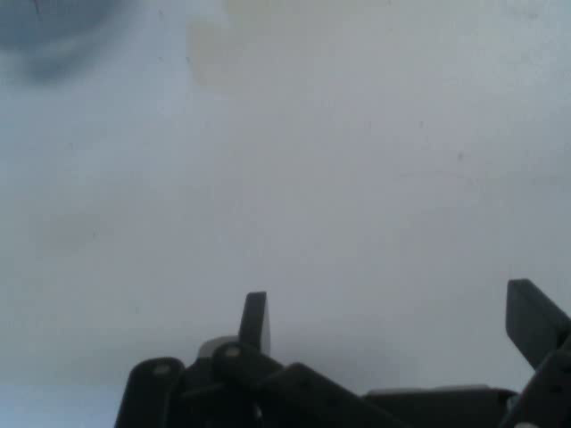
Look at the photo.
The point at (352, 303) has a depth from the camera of 39 cm.
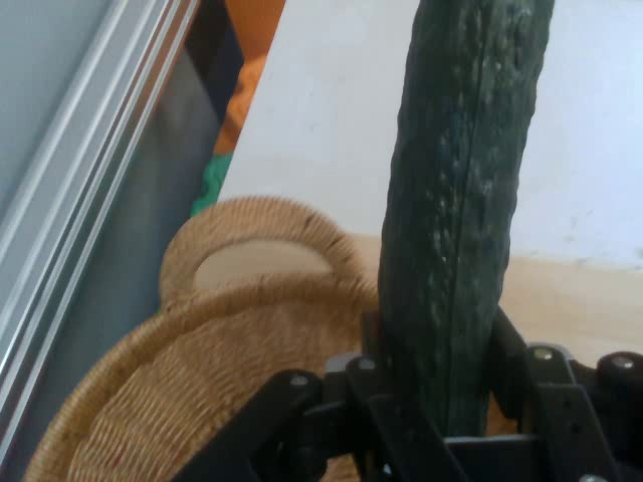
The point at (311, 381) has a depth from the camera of 13 cm.
